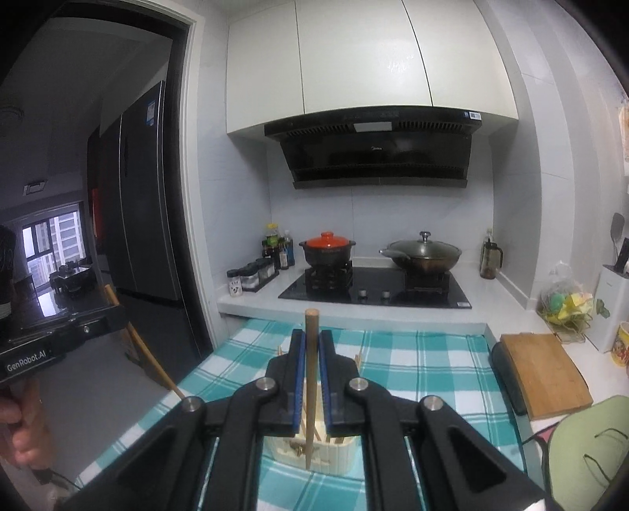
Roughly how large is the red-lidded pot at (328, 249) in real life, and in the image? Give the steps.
Real size ≈ 20.1 cm
Opposite edges: (303, 249), (351, 248)
Size in pixels = sqrt((351 - 303)^2 + (249 - 248)^2) = 48 px
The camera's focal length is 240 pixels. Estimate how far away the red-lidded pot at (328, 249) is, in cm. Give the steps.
Depth = focal length * real size / size in pixels = 240 * 20.1 / 48 = 100.5 cm
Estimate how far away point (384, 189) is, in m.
1.133
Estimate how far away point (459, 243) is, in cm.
107.7
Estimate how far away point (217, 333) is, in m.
0.957
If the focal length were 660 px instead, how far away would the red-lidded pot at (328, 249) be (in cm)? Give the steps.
Depth = focal length * real size / size in pixels = 660 * 20.1 / 48 = 276.4 cm
